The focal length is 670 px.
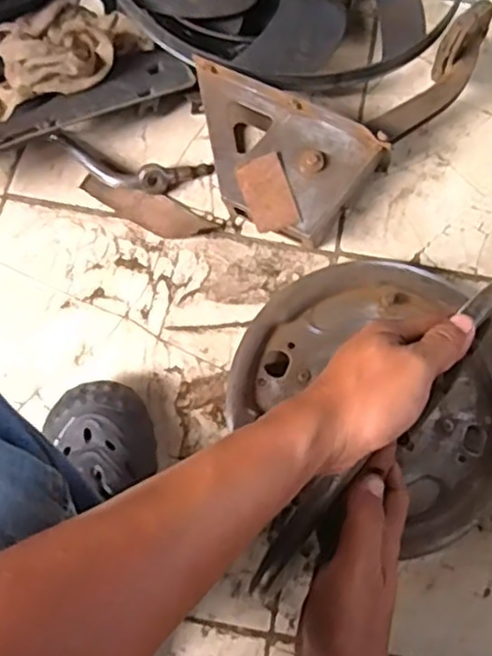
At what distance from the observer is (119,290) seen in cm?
77.3

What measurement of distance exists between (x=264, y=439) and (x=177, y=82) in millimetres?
571

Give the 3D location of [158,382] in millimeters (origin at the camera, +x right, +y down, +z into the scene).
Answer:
(-93, 57, 741)

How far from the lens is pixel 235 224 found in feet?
2.57

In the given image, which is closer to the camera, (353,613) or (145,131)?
(353,613)

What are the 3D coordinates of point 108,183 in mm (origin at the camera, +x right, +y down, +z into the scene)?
(-158, -167, 775)

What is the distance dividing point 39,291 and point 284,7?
425 millimetres

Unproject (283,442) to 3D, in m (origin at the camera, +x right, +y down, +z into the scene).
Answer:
(0.019, 0.057, 0.344)

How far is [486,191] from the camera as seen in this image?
2.537ft

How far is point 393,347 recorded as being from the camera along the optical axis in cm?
37.5

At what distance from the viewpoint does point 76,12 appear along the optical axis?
2.561 ft

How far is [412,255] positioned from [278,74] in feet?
0.84

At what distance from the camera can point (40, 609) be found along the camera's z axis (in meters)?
0.27

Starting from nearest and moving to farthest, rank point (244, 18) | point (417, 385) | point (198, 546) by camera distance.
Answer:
point (198, 546)
point (417, 385)
point (244, 18)

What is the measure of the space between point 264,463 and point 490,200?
0.56 m

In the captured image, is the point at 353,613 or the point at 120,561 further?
the point at 353,613

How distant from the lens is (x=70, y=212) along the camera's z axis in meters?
0.80

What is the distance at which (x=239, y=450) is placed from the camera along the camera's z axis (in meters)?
0.34

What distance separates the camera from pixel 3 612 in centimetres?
26.9

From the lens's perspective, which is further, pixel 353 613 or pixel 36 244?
pixel 36 244

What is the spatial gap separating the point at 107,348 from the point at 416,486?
0.36m

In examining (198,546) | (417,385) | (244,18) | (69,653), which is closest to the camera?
(69,653)

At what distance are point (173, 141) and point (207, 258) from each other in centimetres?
15.8
